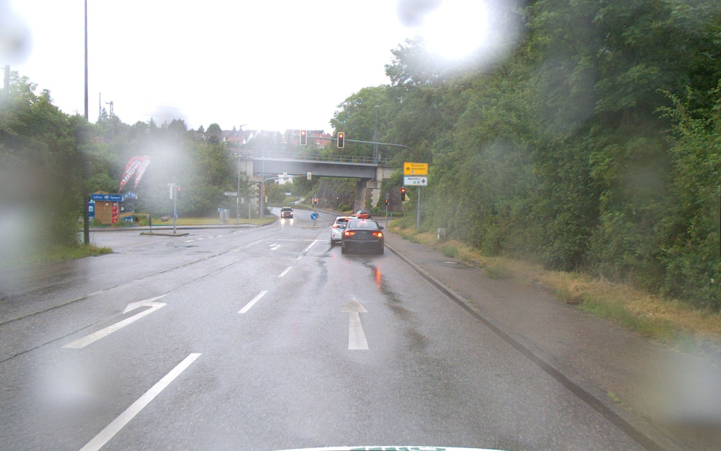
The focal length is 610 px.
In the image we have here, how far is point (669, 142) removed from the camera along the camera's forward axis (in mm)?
12392

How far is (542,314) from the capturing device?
969 centimetres

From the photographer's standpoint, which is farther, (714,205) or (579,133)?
(579,133)

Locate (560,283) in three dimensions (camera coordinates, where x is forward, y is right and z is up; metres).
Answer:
(13.09, 4.19, -1.27)

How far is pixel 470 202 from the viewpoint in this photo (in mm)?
25703

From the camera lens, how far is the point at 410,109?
51.9 m

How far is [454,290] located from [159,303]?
5665 mm

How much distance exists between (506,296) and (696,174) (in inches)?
157

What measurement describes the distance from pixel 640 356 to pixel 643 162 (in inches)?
239

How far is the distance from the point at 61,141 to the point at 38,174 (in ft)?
6.66

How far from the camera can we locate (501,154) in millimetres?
20596

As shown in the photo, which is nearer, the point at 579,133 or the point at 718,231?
the point at 718,231

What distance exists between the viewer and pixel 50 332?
7.95 meters

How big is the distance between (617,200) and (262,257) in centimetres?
1301

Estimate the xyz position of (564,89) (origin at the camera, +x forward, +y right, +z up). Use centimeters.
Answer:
(1429, 467, 297)

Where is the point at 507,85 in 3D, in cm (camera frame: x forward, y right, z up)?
(2501, 583, 534)

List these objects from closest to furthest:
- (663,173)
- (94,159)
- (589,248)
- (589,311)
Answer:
(589,311) → (663,173) → (589,248) → (94,159)

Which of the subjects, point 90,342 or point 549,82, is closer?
point 90,342

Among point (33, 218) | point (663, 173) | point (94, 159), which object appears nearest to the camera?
point (663, 173)

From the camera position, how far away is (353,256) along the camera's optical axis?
2460 centimetres

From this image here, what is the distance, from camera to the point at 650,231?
37.4ft

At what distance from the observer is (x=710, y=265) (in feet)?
29.8

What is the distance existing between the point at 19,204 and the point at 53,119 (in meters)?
3.29
